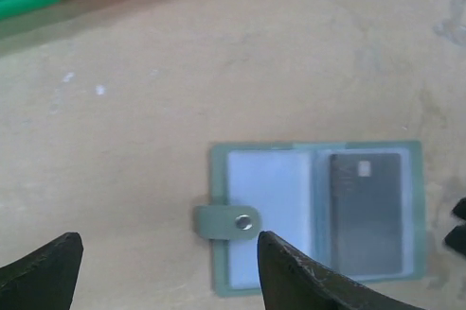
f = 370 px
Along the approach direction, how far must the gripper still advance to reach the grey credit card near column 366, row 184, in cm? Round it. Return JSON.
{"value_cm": 9}
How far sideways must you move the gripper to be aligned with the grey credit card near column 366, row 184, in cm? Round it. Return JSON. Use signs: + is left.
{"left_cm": -13}
